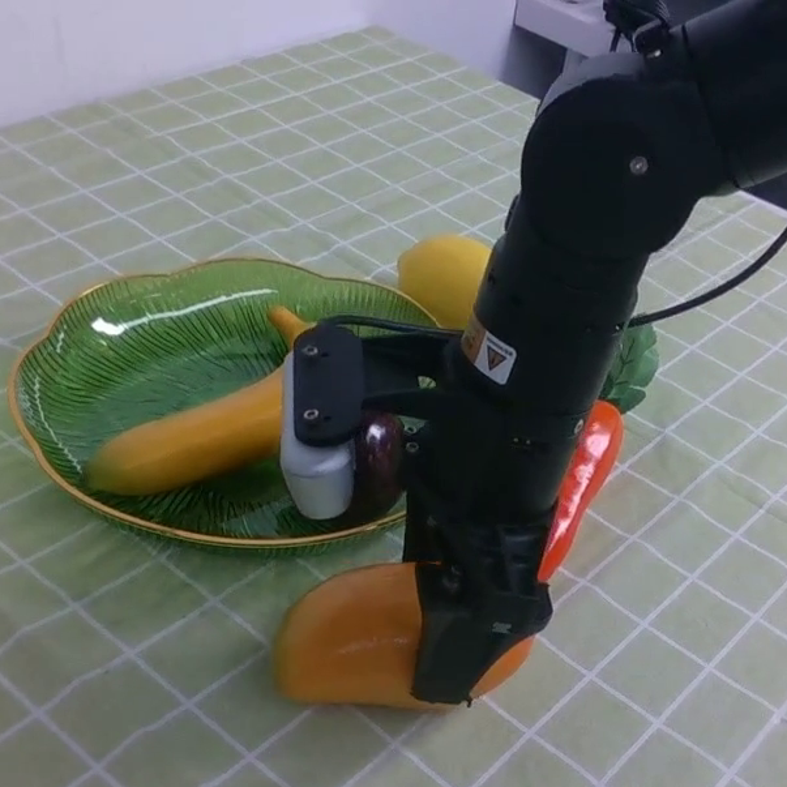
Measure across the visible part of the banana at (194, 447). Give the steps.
Physical size: about 3.5 cm
Endpoints: (180, 413), (207, 478)
Apparent size = sqrt((207 - 180)^2 + (478 - 413)^2) = 70 px
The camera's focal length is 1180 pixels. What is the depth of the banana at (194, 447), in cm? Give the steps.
Distance from the camera = focal length * physical size / apparent size = 1180 * 3.5 / 70 = 59.0 cm
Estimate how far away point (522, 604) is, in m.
0.433
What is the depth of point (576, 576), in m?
0.591
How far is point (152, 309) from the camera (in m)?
0.667
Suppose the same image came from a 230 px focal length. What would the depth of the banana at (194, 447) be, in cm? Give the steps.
Distance from the camera = focal length * physical size / apparent size = 230 * 3.5 / 70 = 11.5 cm
